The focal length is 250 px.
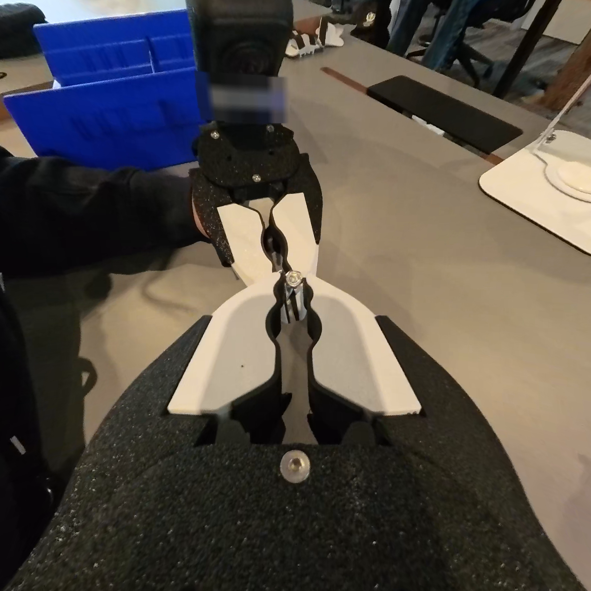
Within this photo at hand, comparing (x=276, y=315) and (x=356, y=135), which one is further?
(x=356, y=135)

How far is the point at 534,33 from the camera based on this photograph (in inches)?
49.42

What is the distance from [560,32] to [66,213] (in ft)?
13.684

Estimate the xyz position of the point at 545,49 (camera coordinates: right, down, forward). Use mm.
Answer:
(2276, -2245, 2259)

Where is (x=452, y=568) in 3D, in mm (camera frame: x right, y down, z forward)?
(23, 41, 37)

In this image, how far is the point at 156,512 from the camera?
4.3 centimetres

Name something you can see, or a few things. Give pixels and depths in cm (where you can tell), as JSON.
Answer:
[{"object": "bolt shaft", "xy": [287, 299]}, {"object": "nut", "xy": [292, 277], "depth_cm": 15.2}]

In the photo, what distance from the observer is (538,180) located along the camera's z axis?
0.323 m

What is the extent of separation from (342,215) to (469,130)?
287 millimetres

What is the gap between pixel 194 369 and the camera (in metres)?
0.073

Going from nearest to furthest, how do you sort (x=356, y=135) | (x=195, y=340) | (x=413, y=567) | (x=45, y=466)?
1. (x=413, y=567)
2. (x=195, y=340)
3. (x=45, y=466)
4. (x=356, y=135)

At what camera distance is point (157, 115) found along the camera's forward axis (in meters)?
0.288

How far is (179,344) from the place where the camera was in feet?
0.268

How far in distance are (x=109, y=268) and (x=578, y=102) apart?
2.967m

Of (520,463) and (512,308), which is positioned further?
(512,308)

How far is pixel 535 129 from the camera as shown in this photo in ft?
1.281

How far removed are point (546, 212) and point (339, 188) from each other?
0.807 ft

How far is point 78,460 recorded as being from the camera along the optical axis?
0.587 feet
